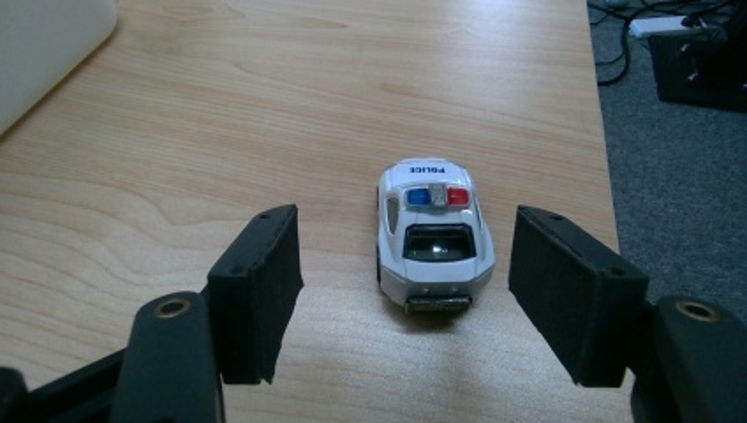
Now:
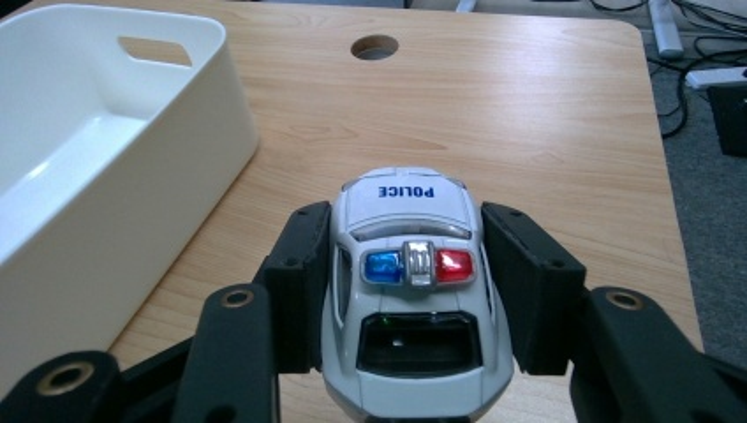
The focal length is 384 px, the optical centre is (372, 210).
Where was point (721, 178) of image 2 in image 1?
[657, 124]
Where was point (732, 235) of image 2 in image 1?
[663, 176]
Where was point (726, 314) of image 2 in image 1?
[655, 250]
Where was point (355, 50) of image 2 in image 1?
out of view
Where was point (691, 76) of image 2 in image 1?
[634, 25]
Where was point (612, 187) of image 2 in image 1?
[531, 62]
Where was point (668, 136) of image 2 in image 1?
[611, 83]
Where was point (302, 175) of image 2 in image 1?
[170, 57]
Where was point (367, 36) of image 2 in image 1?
out of view
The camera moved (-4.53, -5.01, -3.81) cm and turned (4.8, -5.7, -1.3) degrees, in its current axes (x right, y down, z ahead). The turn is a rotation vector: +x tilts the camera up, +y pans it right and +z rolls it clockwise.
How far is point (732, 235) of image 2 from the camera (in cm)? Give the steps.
Match in image 1: (663, 176)
Lens distortion: small
Corrected for the turn = (663, 176) rotated by (-4.8, 5.7, 1.3) degrees = (728, 214)
Disparity in y = 214 - 235 = -21 px
Pixels from centre = 214 - 210 = 4 px
Depth = (focal length · move down - pixels from centre · move ahead) / disparity = (384 · (-5.01) - 4 · (-3.81)) / (-21) = (-1923.84 - (-15.24)) / (-21) = -1908.6 / (-21) = 90.9 cm
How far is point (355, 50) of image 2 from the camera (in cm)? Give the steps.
Match in image 1: out of view, so can't triangulate
Estimated depth ≈ 40.7 cm
